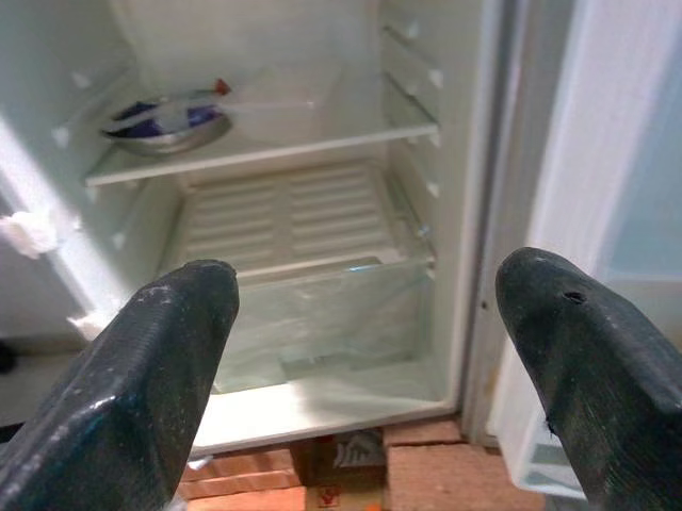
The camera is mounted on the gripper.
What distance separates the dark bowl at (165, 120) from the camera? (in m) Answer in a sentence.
In this image, the depth of the dark bowl at (165, 120) is roughly 0.478 meters.
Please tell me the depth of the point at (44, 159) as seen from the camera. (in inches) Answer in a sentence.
From the lens, the point at (44, 159) is about 15.9 inches away.
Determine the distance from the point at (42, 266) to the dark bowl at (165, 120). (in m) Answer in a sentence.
The distance separating the point at (42, 266) and the dark bowl at (165, 120) is roughly 0.197 meters.
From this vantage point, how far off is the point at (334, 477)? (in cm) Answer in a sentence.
The z-distance from the camera to the point at (334, 477) is 76.7 centimeters.
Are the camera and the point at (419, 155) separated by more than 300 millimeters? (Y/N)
Y
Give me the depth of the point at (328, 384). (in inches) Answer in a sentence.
The estimated depth of the point at (328, 384) from the camera is 26.1 inches.
